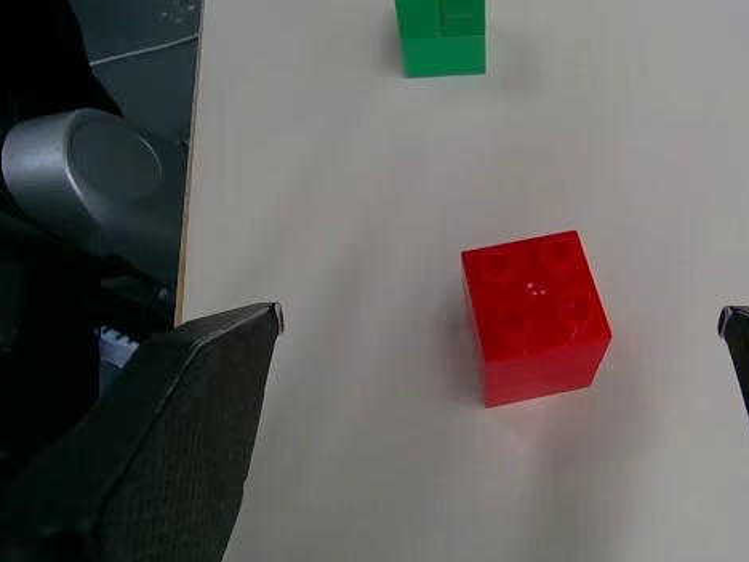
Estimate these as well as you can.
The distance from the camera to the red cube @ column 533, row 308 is 148 mm.
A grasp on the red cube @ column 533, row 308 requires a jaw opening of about 30 mm.
